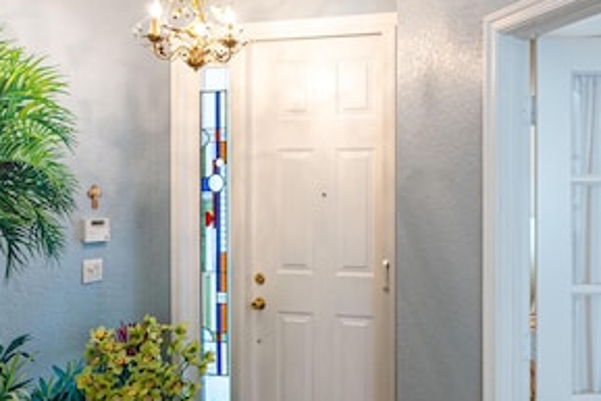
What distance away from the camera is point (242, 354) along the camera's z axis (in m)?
3.24

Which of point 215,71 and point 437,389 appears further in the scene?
point 215,71

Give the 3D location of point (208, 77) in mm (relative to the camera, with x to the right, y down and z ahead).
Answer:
(-468, -698, 3338)

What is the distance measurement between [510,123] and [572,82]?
274 mm

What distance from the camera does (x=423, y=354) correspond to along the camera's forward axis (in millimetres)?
2072

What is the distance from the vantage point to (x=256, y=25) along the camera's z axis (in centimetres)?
317

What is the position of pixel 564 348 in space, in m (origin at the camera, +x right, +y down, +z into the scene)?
(0.85, 0.48, 1.63)

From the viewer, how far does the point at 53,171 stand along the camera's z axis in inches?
111

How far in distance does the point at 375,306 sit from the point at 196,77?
1.62 m

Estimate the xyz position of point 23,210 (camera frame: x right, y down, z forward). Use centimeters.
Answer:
(-109, 4, 268)

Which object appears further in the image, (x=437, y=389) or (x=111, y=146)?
(x=111, y=146)

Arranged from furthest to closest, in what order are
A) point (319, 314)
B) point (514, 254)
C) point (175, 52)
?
point (319, 314), point (175, 52), point (514, 254)

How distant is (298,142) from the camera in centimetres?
311

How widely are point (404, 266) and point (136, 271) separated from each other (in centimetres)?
172

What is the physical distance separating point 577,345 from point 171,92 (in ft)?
8.53

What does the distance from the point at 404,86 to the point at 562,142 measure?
76 centimetres

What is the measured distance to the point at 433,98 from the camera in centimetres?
199

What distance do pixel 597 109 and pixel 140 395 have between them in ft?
7.74

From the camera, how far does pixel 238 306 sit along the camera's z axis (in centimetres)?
325

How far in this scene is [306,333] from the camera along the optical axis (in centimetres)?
312

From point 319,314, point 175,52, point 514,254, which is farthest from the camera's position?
point 319,314

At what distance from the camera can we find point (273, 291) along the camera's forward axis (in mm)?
3200

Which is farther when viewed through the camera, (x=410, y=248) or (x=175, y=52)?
(x=175, y=52)
